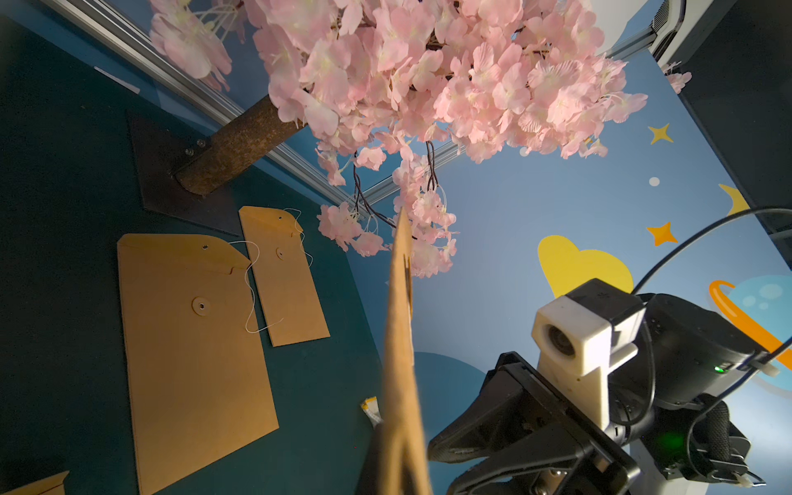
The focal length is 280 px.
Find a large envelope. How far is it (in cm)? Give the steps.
Pixel: (199, 380)
Opposite edges: (127, 365), (262, 351)
Size in the image = sqrt((262 - 127)^2 + (365 - 351)^2) = 136 px
Physical size ≈ 15.6 cm
Distance from the camera = focal length * physical size / size in the image = 280 * 15.6 / 136 = 32.1 cm
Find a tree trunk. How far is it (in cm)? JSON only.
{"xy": [257, 131], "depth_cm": 34.9}
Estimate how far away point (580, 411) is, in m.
0.177
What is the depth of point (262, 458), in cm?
35.1
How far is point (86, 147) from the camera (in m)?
0.298
